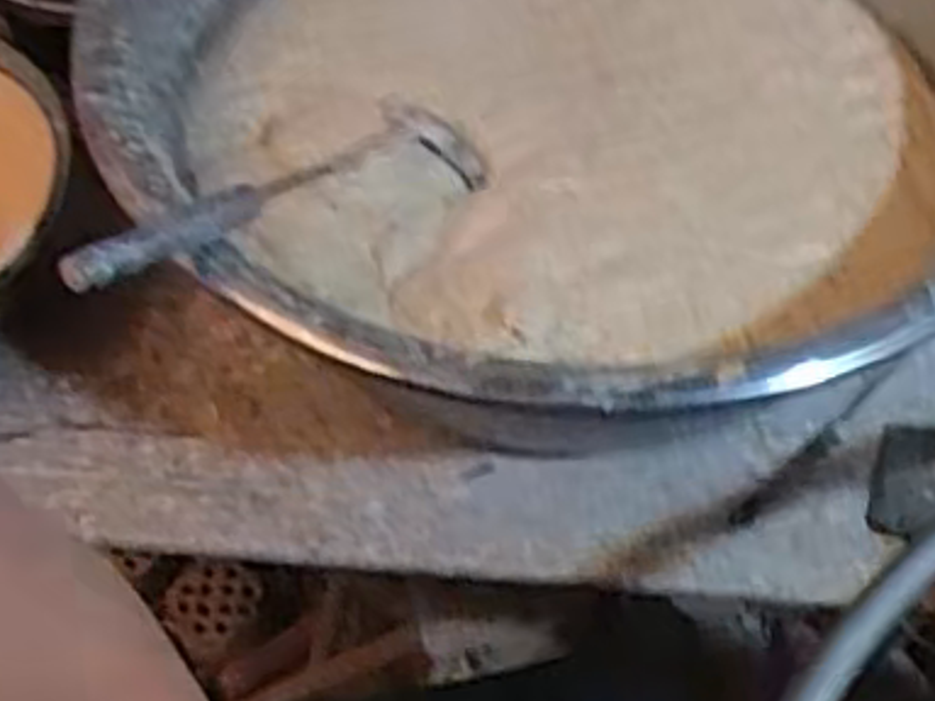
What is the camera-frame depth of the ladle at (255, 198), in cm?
76.5
